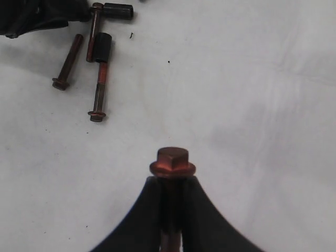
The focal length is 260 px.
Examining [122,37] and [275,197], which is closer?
[275,197]

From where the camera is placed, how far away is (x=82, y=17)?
0.316m

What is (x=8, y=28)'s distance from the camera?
0.787ft

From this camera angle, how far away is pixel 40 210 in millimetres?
302

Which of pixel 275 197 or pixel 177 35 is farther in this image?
pixel 177 35

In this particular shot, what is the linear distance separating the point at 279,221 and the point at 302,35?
218mm

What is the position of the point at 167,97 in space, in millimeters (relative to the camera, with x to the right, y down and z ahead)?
(-4, -21, 313)

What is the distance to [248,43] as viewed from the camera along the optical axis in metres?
0.317

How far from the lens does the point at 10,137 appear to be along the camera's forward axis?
31.8cm

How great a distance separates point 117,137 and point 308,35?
0.261 metres

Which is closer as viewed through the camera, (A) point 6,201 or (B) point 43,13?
(B) point 43,13

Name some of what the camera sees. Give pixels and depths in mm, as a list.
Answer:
- held bolt (173, 162): 101 mm

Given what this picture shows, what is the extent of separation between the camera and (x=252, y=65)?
313 millimetres

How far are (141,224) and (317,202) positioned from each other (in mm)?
274

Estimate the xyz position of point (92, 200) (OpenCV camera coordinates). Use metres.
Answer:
(-0.091, 0.098, 0.300)

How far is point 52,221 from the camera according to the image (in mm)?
299

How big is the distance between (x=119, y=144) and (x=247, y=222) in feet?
0.556

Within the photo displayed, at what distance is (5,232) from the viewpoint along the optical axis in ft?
0.986
